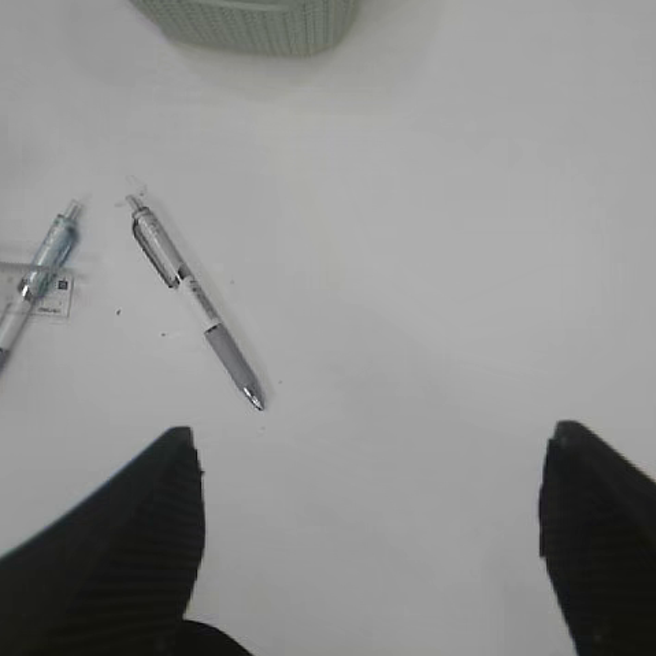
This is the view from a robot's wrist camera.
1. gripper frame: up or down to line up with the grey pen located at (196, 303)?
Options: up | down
down
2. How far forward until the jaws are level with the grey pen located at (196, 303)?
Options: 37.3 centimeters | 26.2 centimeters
26.2 centimeters
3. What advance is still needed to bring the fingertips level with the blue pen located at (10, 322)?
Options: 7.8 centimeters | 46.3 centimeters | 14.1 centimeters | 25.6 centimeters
25.6 centimeters
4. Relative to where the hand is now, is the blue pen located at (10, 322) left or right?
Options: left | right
left
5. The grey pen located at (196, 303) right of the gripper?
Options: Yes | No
No
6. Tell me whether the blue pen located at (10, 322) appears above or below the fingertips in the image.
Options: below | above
above
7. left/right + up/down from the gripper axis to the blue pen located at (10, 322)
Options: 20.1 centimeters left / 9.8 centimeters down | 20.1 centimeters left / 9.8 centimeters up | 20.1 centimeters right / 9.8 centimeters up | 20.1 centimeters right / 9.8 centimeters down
20.1 centimeters left / 9.8 centimeters down
